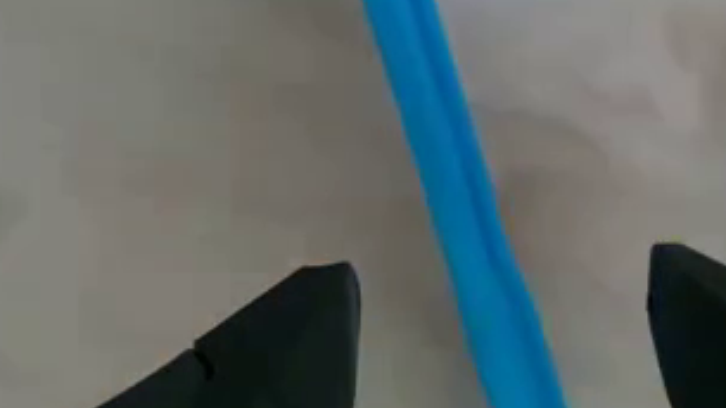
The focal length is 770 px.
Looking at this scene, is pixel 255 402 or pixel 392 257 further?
pixel 392 257

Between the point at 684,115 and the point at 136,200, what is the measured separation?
10.5 centimetres

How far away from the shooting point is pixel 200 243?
0.479ft

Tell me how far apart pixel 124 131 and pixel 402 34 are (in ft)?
0.173

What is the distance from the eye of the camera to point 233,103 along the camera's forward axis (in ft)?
0.460

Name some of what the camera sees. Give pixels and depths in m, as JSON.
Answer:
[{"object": "blue brush", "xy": [421, 131], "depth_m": 0.135}]

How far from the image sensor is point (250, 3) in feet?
0.450

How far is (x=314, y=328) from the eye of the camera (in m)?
0.083

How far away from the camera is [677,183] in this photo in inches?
5.80

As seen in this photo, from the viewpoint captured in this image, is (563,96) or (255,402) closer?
(255,402)

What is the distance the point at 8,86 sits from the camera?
0.138m

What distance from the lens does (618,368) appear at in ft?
0.513

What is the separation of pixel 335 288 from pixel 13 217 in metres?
0.078

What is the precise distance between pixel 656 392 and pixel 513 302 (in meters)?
0.043

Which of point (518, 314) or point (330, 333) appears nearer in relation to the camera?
point (330, 333)

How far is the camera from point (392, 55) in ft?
0.436

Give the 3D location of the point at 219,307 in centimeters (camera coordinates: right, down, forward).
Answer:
(-2.7, 1.9, 15.2)

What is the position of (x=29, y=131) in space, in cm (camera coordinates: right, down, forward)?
(-5.9, -1.3, 14.0)
